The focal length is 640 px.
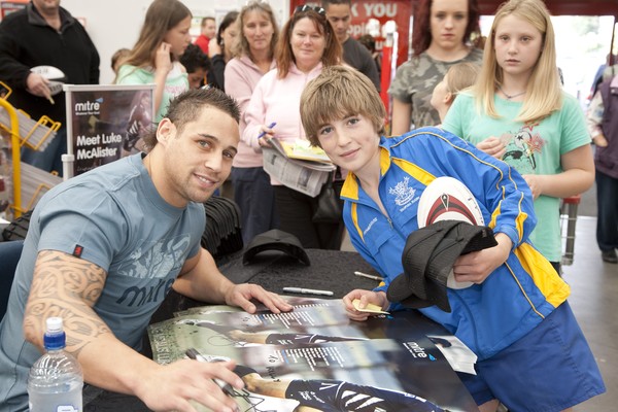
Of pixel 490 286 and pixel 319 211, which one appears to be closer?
pixel 490 286

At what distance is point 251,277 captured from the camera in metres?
1.85

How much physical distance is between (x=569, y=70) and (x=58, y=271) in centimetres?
852

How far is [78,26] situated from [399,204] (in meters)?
3.52

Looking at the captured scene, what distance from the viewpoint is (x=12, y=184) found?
10.7 ft

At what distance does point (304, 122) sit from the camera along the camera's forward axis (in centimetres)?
161

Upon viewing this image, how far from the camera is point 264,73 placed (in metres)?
3.35

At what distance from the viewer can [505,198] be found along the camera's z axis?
1396 mm

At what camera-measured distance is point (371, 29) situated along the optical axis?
752 centimetres

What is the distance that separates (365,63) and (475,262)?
2572 mm

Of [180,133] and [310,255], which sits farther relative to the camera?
[310,255]

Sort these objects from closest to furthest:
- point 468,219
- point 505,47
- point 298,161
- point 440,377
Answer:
point 440,377
point 468,219
point 505,47
point 298,161

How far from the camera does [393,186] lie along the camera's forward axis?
4.97ft

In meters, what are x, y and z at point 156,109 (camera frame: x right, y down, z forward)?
(-0.83, -0.52, 3.45)

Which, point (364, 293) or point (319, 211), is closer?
point (364, 293)

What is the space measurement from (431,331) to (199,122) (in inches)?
26.4

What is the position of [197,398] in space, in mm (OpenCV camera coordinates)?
(-159, 273, 906)

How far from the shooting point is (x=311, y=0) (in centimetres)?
759

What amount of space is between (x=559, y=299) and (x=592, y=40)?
7.55 meters

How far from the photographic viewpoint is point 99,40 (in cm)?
786

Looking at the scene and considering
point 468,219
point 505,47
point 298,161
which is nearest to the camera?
point 468,219

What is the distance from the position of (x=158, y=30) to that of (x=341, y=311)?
2.33 meters

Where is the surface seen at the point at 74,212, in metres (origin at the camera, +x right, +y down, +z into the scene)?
(-0.43, 0.01, 1.18)
